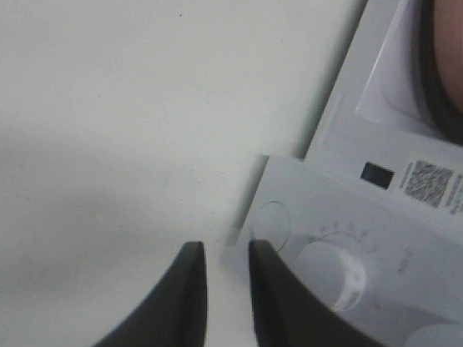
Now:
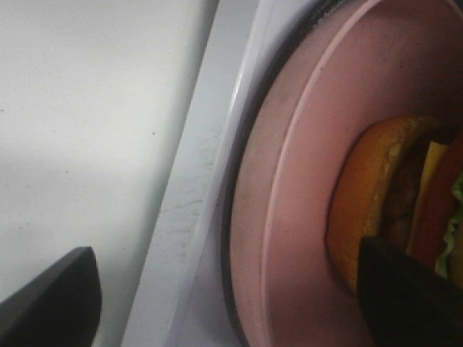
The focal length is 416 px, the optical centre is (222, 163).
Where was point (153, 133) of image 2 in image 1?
out of view
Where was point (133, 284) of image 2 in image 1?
[346, 51]
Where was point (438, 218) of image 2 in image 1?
out of view
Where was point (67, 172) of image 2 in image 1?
out of view
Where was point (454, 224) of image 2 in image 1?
out of view
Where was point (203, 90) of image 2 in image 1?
out of view
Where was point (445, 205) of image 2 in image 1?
out of view
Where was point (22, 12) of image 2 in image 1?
out of view
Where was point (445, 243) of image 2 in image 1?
out of view
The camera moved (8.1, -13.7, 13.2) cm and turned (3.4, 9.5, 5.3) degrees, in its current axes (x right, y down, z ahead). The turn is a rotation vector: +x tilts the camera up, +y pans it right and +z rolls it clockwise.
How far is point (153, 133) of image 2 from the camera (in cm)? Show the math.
In image 1: out of view, so can't triangulate
Depth by eye ≈ 20.7 cm
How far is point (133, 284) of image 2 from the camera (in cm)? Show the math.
In image 1: (346, 51)
Lens distortion: small
With the camera's turn undone = (346, 51) rotated by (-3.4, -9.5, -5.3) degrees = (264, 73)
Shift in y = 73 − 284 = -211 px
Pixels from centre = 73 − 163 = -90 px
Depth = (focal length × move down − pixels from centre × move ahead) ÷ shift = (416 × (-13.7) − (-90) × 13.2) ÷ (-211) = (-5699.2 − (-1188)) ÷ (-211) = -4511.2 ÷ (-211) = 21.4 cm
